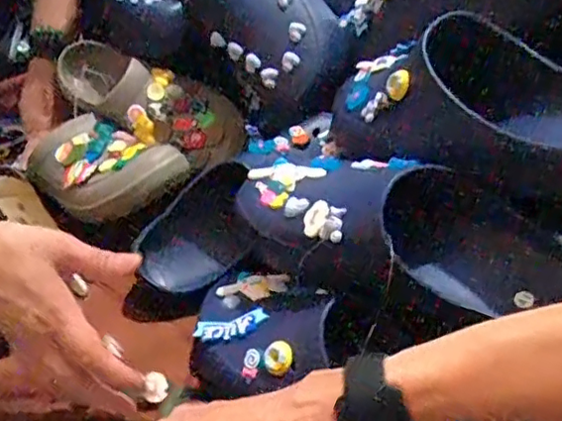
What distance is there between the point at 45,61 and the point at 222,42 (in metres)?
0.31

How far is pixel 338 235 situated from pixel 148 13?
0.45 metres

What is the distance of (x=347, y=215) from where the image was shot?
43.4 centimetres

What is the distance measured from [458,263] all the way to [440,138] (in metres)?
0.11

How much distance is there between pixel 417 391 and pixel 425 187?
0.583ft

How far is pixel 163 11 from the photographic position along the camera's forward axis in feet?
2.35

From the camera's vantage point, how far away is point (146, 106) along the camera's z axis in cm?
69.5

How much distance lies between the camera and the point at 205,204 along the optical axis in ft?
1.87

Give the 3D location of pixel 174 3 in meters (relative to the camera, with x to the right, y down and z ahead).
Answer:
(-0.123, -0.241, 0.703)

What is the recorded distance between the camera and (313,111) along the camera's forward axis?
627 mm

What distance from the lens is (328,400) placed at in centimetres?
32.3

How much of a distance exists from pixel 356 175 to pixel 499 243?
117mm

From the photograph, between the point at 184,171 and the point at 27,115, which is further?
the point at 27,115

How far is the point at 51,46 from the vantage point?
81.0 cm

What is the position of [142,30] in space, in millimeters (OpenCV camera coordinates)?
(-175, -227, 761)

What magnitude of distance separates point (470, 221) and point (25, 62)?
64.7 cm

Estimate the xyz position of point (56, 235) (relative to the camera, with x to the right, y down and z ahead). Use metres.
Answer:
(-0.157, 0.017, 0.426)

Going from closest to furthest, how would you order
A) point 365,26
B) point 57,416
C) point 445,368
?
point 445,368
point 57,416
point 365,26

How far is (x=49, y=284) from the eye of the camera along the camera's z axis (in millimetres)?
413

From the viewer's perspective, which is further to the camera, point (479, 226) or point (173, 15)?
point (173, 15)

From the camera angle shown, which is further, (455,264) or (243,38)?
(243,38)

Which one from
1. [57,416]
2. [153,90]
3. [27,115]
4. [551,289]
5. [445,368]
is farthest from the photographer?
[27,115]

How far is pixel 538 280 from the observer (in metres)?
0.43
